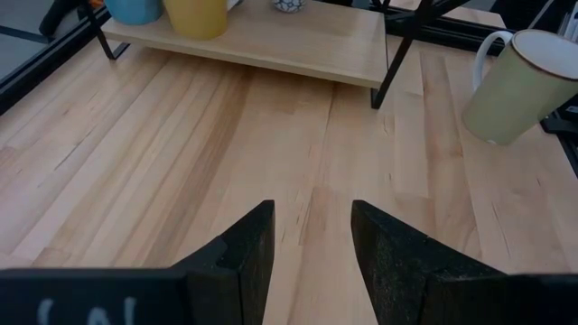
Q: If each half of the frame held a separate inventory, which half's inventory, right or left, would contain the light blue mug @ (137,14)?
A: left
Q: If the light blue mug @ (137,14) and the cream mug @ (528,85) traded places, would the light blue mug @ (137,14) end up to the right or left of the cream mug @ (528,85)?
A: right
Q: Hit the cream mug @ (528,85) sideways toward the nearest side edge of the frame. Which way is that, right or left?
A: right
Q: Viewing the camera frame correctly, on which side of the gripper is the yellow-checked mug @ (197,16), left or right?
A: left
